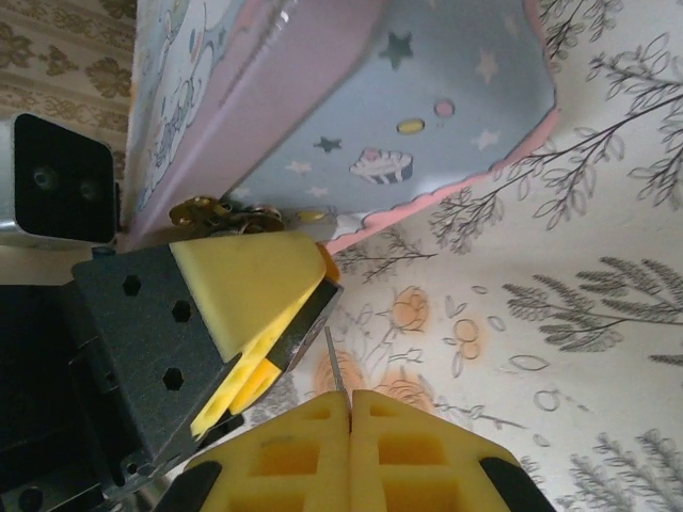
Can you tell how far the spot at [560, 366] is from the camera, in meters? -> 0.115 m
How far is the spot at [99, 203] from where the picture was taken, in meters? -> 0.160 m
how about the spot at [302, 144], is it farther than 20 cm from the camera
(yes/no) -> no
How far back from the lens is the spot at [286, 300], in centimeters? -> 11.1 cm
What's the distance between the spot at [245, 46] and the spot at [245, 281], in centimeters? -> 5.7 cm
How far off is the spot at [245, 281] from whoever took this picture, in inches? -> 4.3 in
